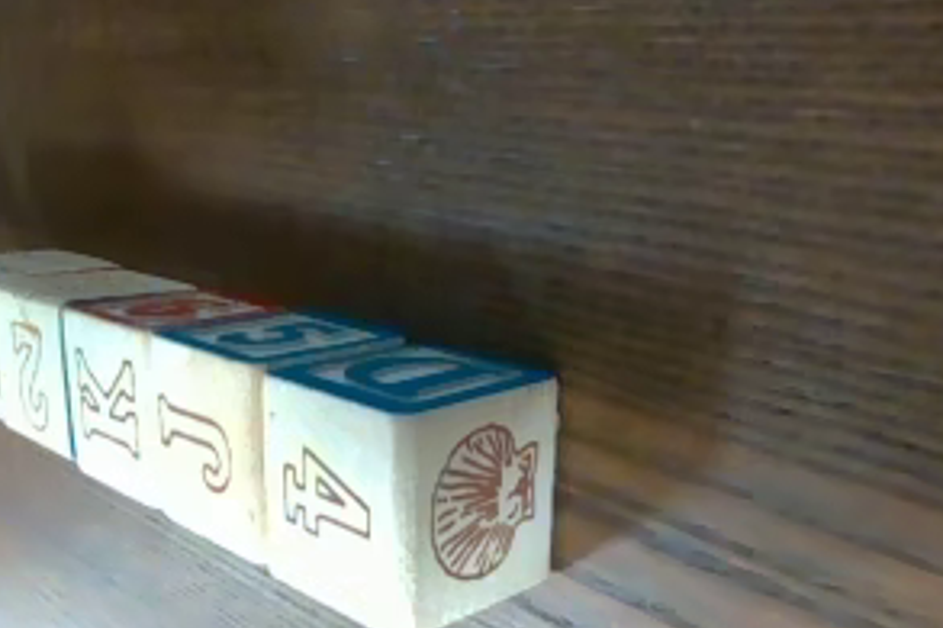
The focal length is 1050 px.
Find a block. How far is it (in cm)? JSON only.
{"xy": [410, 433], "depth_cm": 12.5}
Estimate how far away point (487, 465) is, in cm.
13.7
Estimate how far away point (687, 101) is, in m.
0.123
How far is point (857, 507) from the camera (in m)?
0.118
